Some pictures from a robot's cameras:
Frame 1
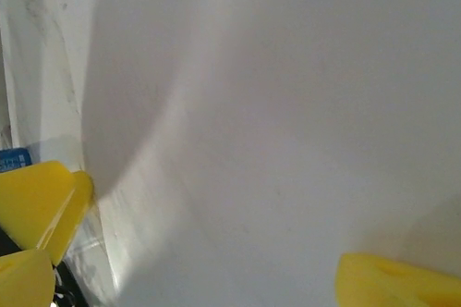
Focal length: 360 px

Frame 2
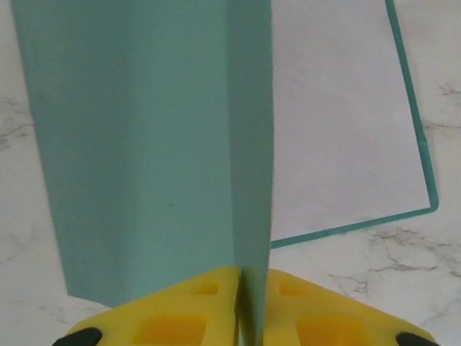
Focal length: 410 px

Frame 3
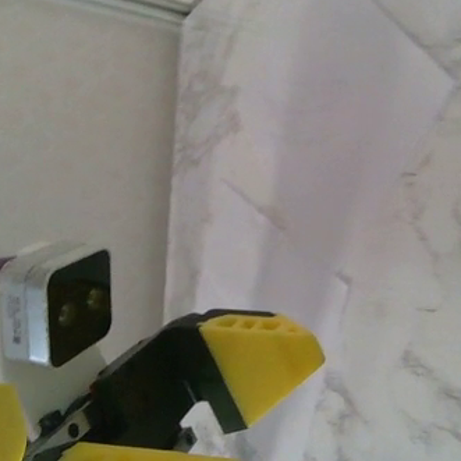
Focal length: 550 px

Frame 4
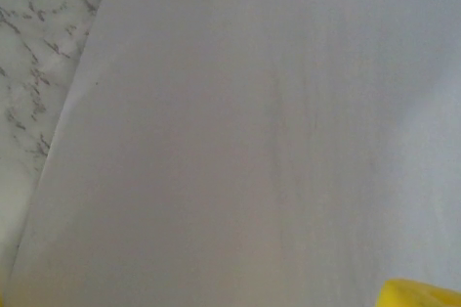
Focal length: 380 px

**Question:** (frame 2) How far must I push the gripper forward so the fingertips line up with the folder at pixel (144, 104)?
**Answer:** 0.174 metres

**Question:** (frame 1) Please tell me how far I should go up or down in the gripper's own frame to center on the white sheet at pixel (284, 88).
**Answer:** 0.040 metres up

